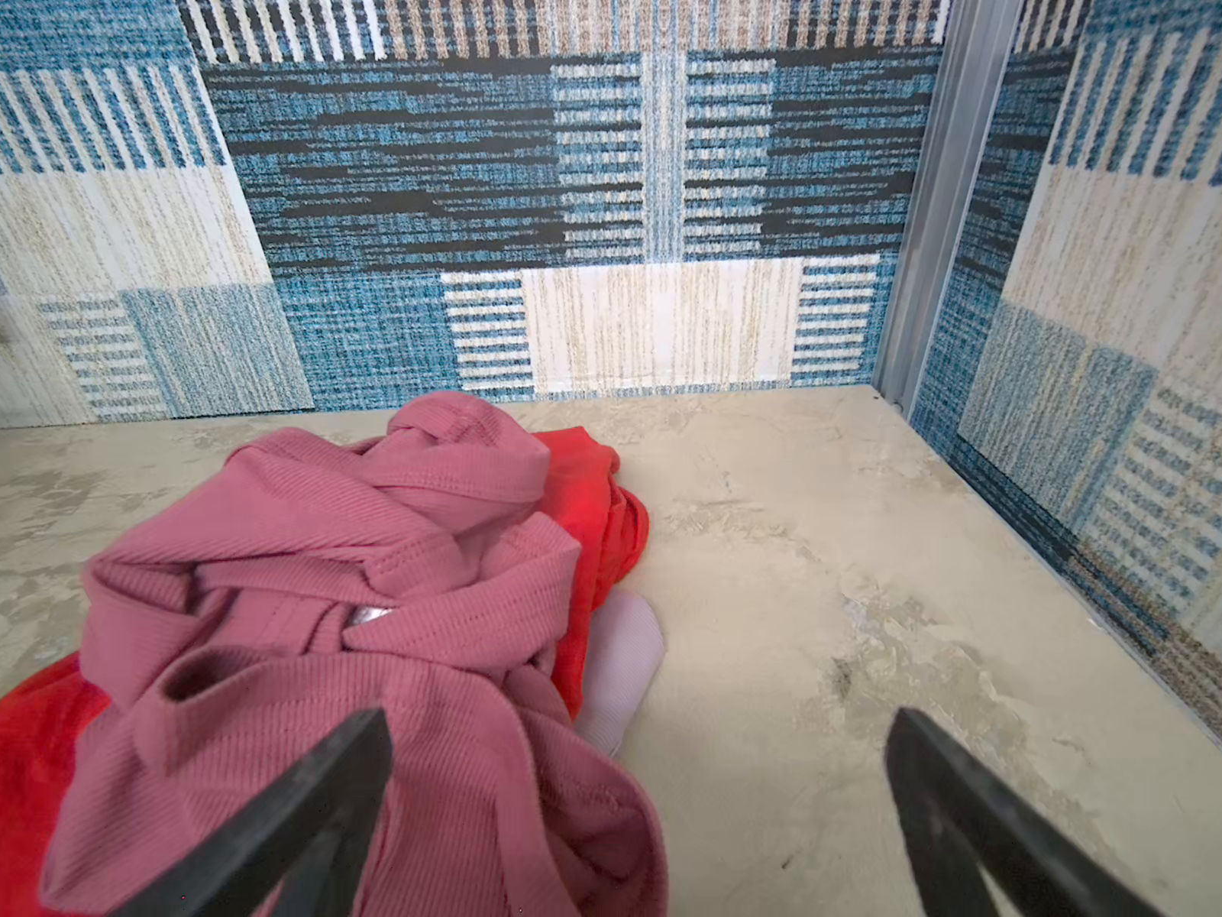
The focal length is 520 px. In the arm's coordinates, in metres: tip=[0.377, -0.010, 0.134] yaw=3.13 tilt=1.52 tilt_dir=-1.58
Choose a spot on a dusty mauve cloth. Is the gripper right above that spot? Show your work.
Dusty mauve cloth: pixel (225, 657)
Where the gripper would land: below the image
Gap right in the image ≈ -0.115 m
Gap up in the image ≈ 0.043 m
Image right, in the arm's axes = (cos(yaw), sin(yaw)) = (cos(3.13), sin(3.13)) = (-1.000, 0.012)
Image up, in the arm's axes = (-sin(yaw), cos(yaw)) = (-0.012, -1.000)
Move = gap right × image right + gap up × image up = -0.115 × (-1.000, 0.012) + 0.043 × (-0.012, -1.000) = (0.114, -0.044) m
New position = tip + move = (0.377, -0.010) + (0.114, -0.044) = (0.491, -0.054) m
Distance to move = √(0.114² + (-0.044)²) = 0.122 m
Lined up (within 0.02 m)? 0.122 ≥ 0.02, so no
